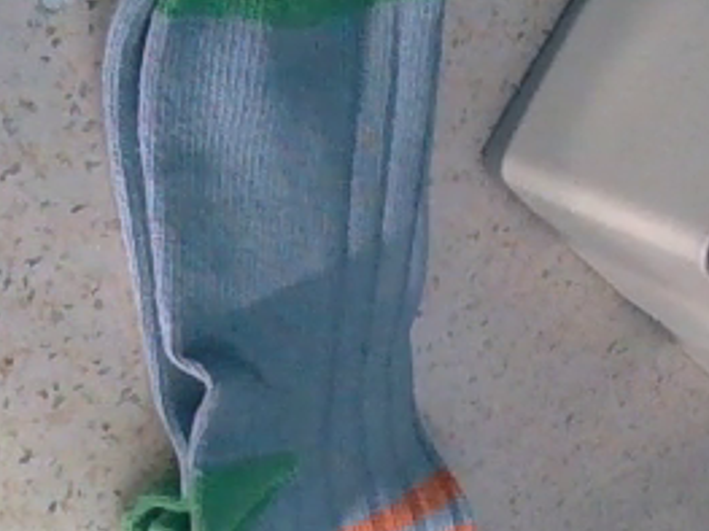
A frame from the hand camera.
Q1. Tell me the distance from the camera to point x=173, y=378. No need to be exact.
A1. From the lens, point x=173, y=378 is about 256 millimetres away.

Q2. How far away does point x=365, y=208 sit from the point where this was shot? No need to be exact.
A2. In camera coordinates, point x=365, y=208 has a depth of 269 millimetres.

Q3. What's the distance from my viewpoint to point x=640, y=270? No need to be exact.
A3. The distance from the camera to point x=640, y=270 comes out to 314 millimetres.

